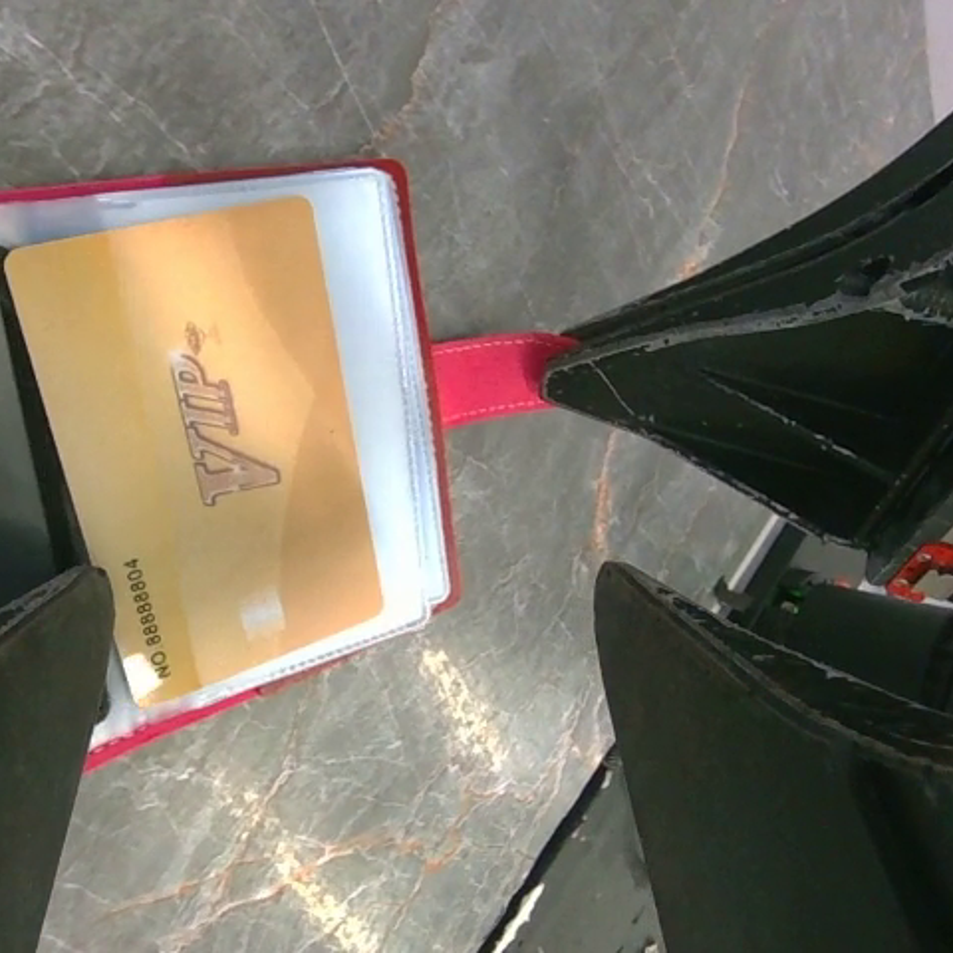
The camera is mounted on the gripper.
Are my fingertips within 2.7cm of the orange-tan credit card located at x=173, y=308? no
